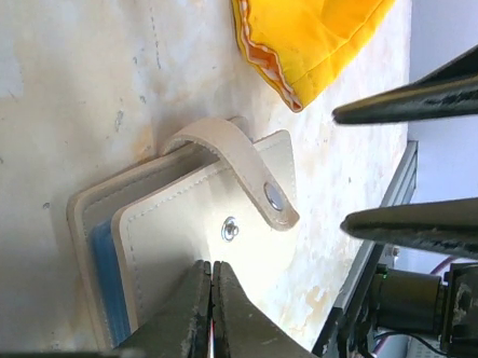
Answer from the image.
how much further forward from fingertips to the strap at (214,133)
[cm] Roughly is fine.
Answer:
3 centimetres
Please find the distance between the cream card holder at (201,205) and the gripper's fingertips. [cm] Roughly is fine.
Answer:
2 centimetres
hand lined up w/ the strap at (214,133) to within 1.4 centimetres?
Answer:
Nope
